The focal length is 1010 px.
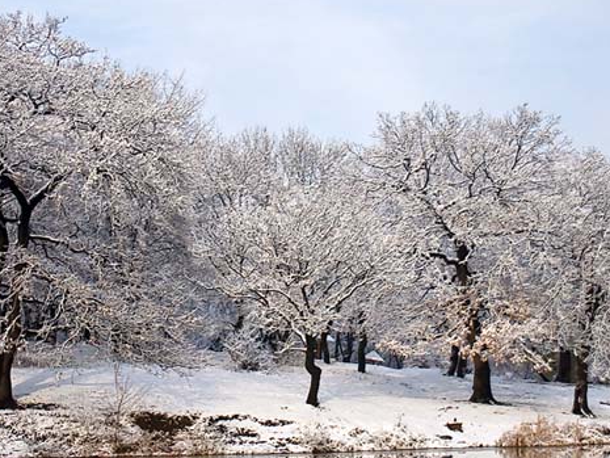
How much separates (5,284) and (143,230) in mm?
5885

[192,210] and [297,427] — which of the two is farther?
[192,210]

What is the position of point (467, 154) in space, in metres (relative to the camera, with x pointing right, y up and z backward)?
(7.43, 3.42, -45.99)

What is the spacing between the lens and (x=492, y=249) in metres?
45.8

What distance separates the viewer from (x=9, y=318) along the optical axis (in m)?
33.8

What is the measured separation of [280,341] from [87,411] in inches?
742

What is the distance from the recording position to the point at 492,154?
4577 cm

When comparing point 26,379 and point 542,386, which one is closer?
point 26,379

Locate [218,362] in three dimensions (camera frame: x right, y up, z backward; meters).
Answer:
(-4.23, -6.52, -49.53)

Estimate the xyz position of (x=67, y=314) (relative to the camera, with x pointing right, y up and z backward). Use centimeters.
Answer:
(-783, -281, -3339)

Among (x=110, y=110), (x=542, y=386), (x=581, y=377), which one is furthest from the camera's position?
(x=542, y=386)

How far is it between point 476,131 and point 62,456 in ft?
81.2

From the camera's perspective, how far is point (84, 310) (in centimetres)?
3320

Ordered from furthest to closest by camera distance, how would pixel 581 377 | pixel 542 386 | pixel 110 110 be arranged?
pixel 542 386 → pixel 581 377 → pixel 110 110

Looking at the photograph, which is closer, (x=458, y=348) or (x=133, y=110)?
(x=133, y=110)

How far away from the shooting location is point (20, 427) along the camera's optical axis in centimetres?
3291

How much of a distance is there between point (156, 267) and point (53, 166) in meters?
8.26

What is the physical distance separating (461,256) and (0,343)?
20.9m

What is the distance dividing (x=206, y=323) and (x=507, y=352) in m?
12.6

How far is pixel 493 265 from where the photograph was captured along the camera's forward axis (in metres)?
44.7

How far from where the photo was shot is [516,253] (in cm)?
4486

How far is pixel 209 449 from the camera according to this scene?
1337 inches

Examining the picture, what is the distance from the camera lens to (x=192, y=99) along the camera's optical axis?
51.9m
